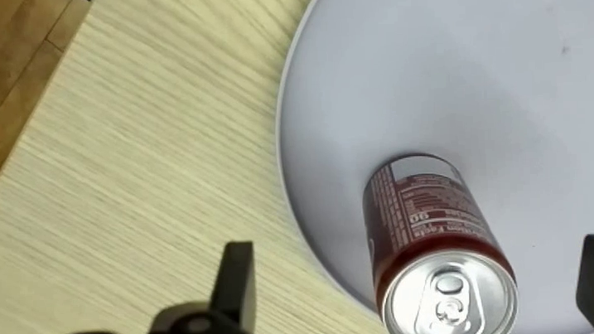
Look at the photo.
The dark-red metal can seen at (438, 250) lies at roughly 23.0 cm from the camera.
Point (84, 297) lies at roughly 36.1 cm from the camera.
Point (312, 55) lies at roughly 30.1 cm from the camera.
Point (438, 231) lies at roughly 24.0 cm from the camera.
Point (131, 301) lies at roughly 36.2 cm from the camera.
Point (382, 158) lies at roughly 32.4 cm from the camera.
